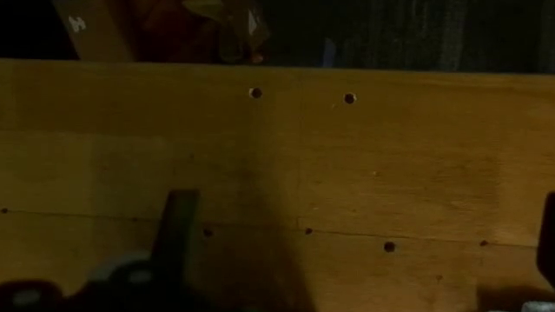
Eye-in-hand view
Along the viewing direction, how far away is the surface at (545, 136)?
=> 53.1 centimeters or so.
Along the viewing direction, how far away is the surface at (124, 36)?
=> 96.0 centimeters or so.
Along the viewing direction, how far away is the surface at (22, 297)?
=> 10.5 centimeters or so.
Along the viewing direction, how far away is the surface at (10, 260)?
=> 60.9 centimeters or so.
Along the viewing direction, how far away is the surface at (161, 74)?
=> 56.5 centimeters or so.
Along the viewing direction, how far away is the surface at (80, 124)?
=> 58.2 centimeters or so.
